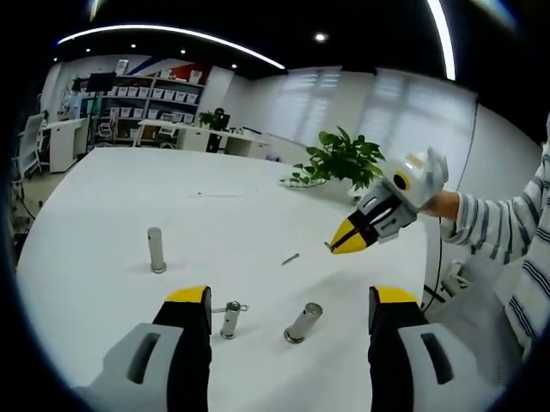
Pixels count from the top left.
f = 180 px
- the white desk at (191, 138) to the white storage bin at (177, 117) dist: 225.4 cm
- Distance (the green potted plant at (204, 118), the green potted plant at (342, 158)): 288.7 cm
